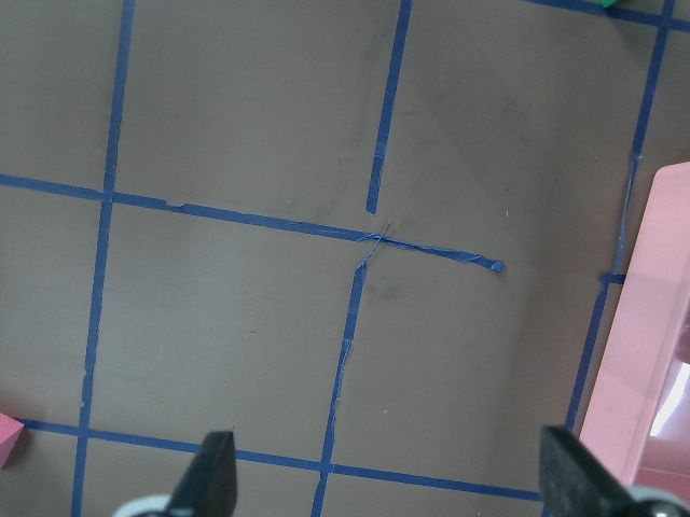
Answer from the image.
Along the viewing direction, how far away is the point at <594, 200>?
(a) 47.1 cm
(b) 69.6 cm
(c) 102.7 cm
a
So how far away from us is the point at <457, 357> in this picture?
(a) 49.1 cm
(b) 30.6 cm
a
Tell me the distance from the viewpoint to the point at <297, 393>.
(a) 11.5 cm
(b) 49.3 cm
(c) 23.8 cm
b
